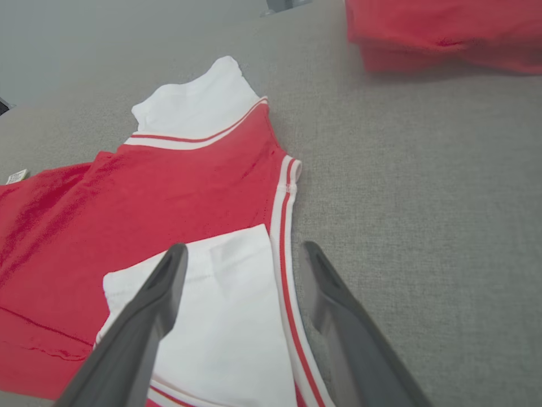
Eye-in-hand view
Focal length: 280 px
**Question:** How much distance separates the camera from the surface at (492,150), in centimeters? Digits only.
**Answer:** 17.9

**Question:** What is the direct line distance between the surface at (397,295) and the surface at (493,87), in centimeters? Digits only.
**Answer:** 15.7

**Question:** Using depth, how far is the surface at (492,150) from the surface at (208,288), in centimeters? Digits only.
**Answer:** 19.4

**Question:** Camera-to-surface at (493,87) range, in centimeters? Digits only.
**Answer:** 19.8

**Question:** Which of these two is further from the camera: the surface at (397,295), the surface at (309,143)?
**Answer:** surface at (309,143)

